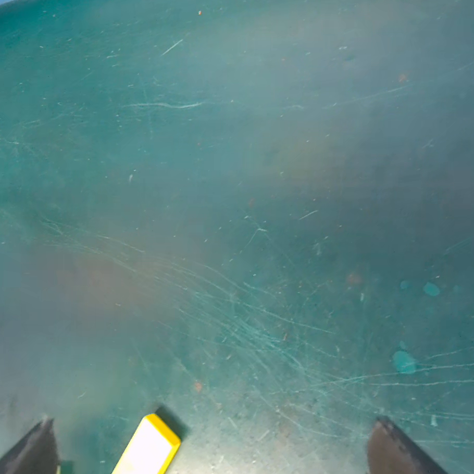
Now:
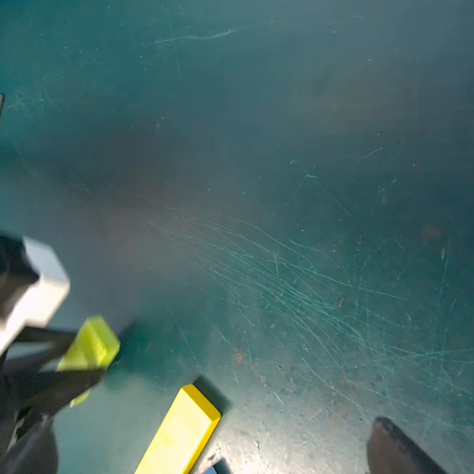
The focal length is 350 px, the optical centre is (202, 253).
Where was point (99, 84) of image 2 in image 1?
[75, 135]
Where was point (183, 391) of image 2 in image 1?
[145, 420]
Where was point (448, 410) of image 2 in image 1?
[368, 425]
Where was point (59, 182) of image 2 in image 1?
[30, 221]
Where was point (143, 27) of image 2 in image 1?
[119, 91]
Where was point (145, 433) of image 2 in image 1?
[106, 463]
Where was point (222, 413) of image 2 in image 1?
[181, 439]
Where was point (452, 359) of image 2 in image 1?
[370, 382]
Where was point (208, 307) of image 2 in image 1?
[171, 341]
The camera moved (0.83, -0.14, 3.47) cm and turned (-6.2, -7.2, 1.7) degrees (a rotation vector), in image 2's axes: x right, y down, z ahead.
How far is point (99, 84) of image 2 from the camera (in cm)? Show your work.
In image 1: (75, 135)
Lens distortion: small, but non-square pixels can throw off triangulation
Estimated depth ~ 35.7 cm
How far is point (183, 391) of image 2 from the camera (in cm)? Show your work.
In image 1: (145, 420)
Lens distortion: small, but non-square pixels can throw off triangulation
Estimated depth ~ 24.0 cm
